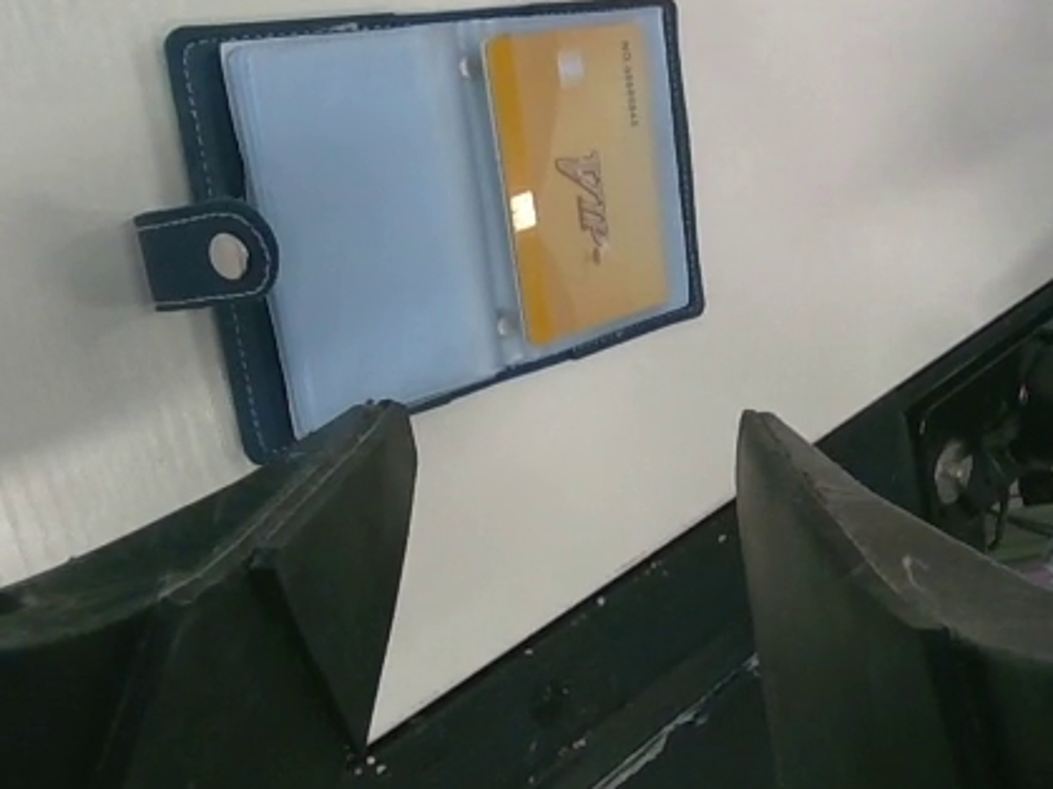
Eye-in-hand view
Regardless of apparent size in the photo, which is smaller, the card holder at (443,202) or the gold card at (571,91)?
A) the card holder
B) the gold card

B)

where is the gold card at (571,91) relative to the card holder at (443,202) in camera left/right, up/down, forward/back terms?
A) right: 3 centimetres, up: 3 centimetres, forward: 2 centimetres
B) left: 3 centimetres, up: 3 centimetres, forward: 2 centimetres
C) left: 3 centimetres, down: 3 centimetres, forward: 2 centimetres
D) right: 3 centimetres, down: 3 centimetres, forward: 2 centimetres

A)

